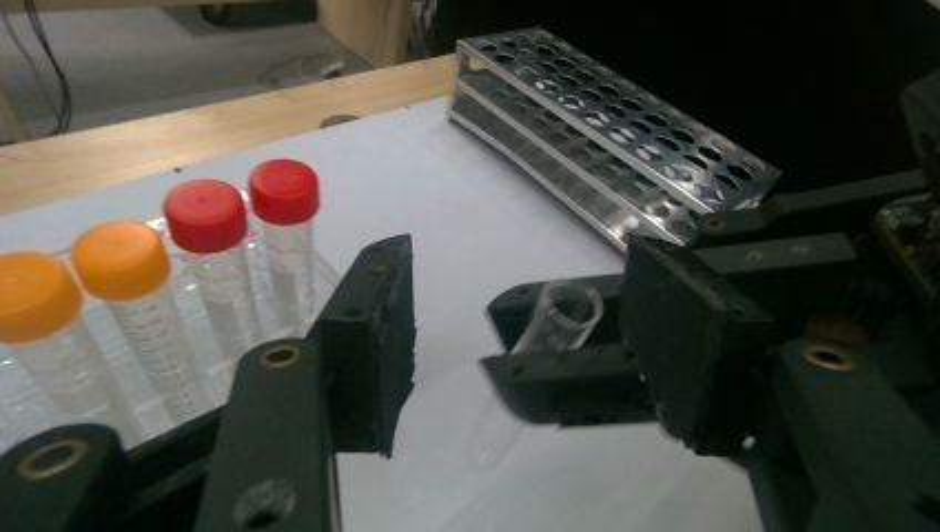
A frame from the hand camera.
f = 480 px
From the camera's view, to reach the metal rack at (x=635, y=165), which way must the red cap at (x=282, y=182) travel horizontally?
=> right
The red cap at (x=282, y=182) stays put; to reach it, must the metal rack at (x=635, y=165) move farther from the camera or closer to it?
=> closer
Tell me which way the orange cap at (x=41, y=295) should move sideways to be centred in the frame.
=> right
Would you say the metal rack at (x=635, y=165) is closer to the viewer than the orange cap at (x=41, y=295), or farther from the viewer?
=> farther
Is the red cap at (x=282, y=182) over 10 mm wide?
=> yes
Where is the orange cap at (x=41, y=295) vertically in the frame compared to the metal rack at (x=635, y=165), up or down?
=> down
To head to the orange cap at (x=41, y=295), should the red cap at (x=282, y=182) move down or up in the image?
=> down
